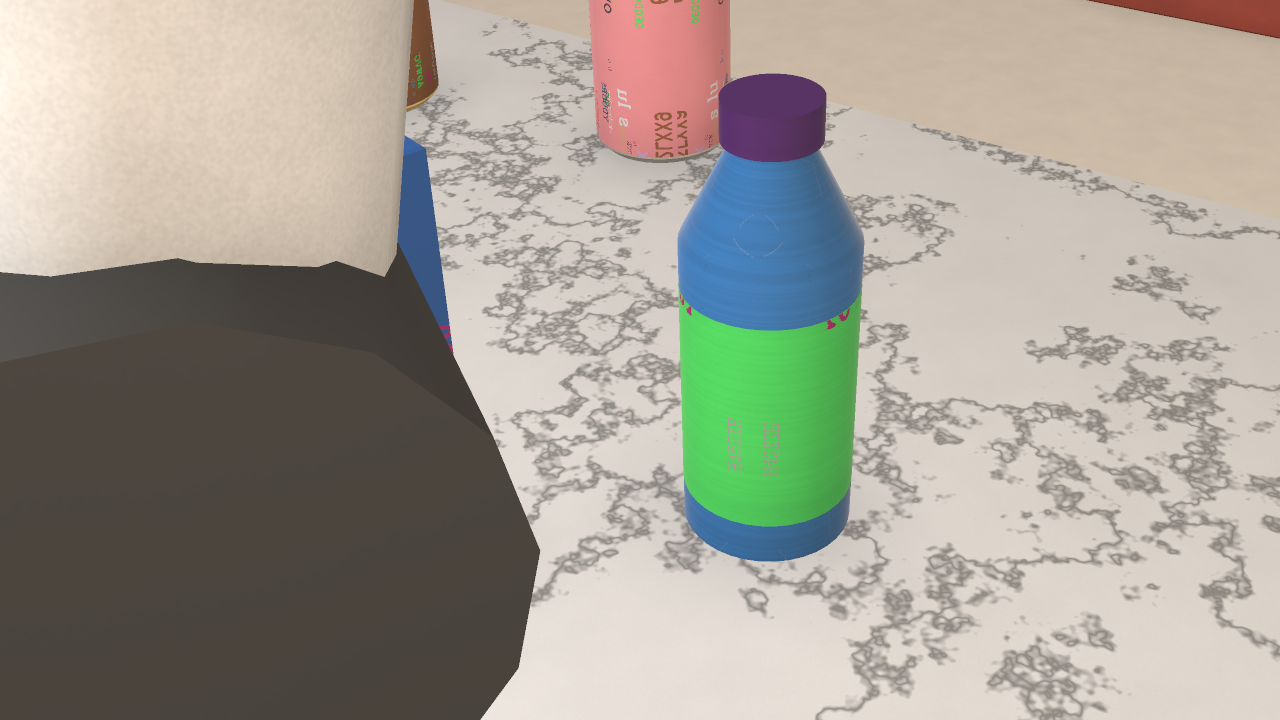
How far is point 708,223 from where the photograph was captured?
417 mm

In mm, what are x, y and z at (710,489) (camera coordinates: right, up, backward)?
(22, -41, -462)

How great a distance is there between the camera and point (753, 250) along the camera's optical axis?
0.410 meters

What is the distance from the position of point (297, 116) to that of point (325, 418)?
37mm

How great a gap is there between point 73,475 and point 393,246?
64mm

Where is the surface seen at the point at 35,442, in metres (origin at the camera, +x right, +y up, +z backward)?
(-0.069, -0.009, -0.168)

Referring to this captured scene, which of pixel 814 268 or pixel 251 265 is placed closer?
pixel 251 265

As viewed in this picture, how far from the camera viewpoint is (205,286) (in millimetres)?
175

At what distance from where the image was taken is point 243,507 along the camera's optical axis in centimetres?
18.3

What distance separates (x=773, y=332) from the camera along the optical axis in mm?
419

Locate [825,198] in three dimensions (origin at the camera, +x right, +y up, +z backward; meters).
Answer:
(0.052, 0.045, -0.412)

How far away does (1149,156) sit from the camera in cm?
238.7

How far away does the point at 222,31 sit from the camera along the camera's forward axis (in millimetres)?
167

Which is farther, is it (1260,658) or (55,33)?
(1260,658)

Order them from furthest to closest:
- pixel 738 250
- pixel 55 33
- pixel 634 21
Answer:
pixel 634 21
pixel 738 250
pixel 55 33

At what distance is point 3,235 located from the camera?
0.175 metres

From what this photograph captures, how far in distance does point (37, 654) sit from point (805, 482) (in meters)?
0.297

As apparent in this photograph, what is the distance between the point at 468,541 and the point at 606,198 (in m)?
0.486

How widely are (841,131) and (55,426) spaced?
591 millimetres

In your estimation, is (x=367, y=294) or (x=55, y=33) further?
(x=367, y=294)

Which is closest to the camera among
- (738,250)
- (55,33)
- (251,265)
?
(55,33)

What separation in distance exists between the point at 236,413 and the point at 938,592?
320 mm

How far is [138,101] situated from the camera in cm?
16.8
